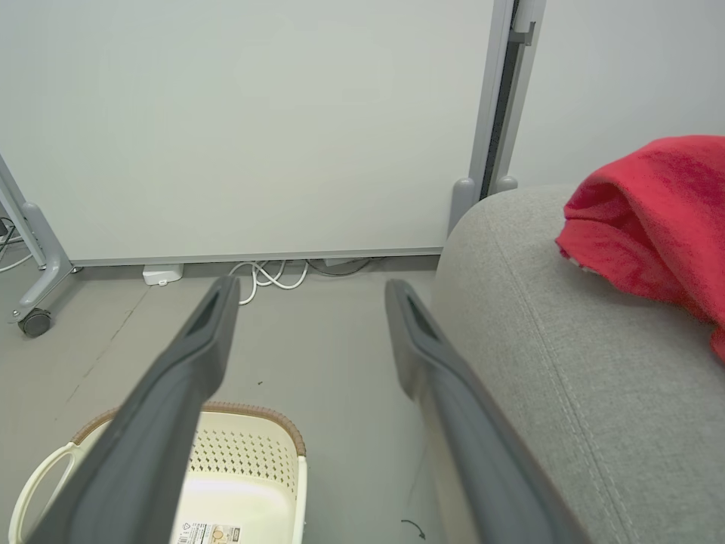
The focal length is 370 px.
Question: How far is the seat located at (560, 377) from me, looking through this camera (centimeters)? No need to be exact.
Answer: Around 27 cm.

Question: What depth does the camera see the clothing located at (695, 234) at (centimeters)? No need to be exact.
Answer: Around 24 cm.

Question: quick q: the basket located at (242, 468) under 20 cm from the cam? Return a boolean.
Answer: False

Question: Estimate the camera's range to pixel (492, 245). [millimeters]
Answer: Around 409 mm.

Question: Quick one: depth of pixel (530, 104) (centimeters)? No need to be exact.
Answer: Around 67 cm.

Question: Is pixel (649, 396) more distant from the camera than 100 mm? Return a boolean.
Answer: True

